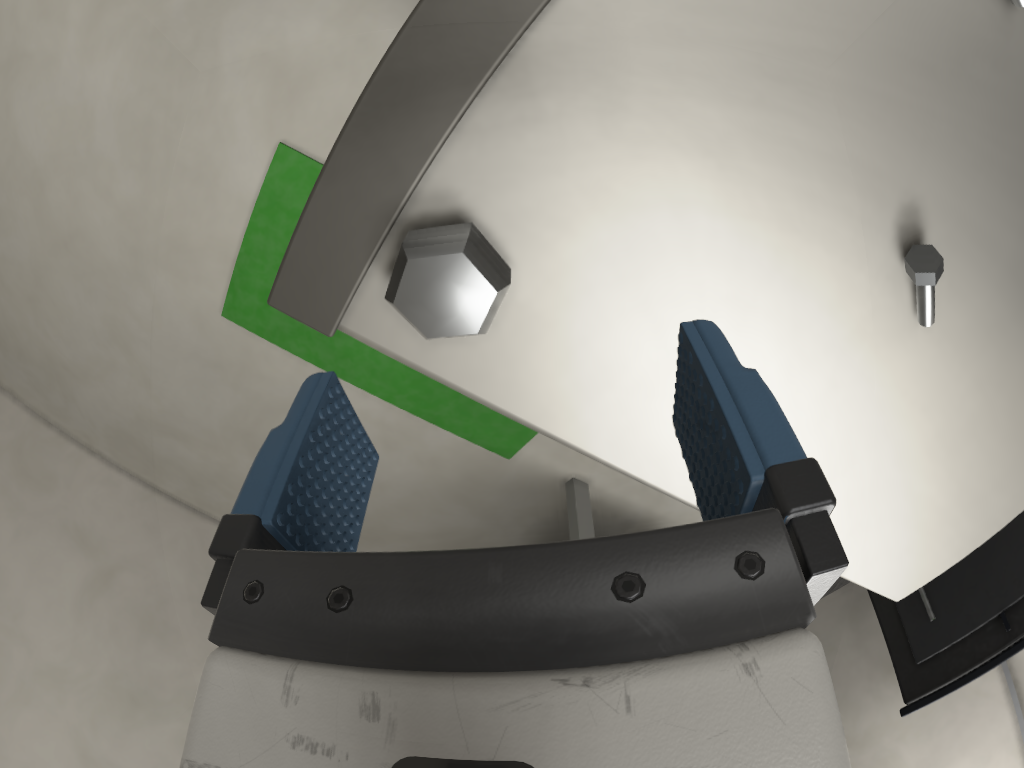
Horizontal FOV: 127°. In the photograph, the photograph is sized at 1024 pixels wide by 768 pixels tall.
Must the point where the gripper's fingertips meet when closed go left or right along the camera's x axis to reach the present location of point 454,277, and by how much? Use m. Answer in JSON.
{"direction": "left", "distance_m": 0.028}

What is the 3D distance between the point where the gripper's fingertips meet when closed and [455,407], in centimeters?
135.8

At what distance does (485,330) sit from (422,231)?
2.55 inches

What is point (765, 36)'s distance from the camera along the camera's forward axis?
0.159 meters

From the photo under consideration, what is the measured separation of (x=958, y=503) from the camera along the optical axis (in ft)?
1.506

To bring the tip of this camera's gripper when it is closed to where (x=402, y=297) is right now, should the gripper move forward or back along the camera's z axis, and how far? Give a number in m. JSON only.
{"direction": "forward", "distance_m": 0.103}

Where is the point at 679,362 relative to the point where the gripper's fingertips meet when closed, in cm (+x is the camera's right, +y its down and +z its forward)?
(4.5, -1.0, -1.3)

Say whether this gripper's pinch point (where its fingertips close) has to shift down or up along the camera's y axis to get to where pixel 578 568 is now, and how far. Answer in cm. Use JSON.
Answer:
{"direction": "down", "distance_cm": 2.2}

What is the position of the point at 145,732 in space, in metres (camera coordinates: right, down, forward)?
(-1.585, 1.507, 1.125)

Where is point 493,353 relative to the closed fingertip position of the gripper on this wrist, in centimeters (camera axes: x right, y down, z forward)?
(-1.1, -2.3, 15.9)

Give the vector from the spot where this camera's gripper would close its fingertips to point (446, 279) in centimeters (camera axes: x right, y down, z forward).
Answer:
(-3.3, -5.6, 9.5)

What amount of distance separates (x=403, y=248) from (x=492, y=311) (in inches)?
2.29

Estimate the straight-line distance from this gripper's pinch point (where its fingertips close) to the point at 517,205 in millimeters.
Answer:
137

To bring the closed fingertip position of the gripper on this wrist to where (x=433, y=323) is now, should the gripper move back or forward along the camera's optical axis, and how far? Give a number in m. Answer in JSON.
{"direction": "forward", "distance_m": 0.112}

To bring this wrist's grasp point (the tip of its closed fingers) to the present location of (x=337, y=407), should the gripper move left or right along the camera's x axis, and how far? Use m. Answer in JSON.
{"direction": "left", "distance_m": 0.049}

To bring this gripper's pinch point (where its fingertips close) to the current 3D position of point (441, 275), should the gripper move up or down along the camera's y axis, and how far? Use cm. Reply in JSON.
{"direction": "up", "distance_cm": 5.8}

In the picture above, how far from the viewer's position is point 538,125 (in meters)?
0.200

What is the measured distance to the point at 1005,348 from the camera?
0.896 feet

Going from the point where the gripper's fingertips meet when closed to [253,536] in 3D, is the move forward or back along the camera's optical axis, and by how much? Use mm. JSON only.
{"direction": "back", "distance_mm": 49}

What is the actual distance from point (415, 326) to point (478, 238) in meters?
0.059
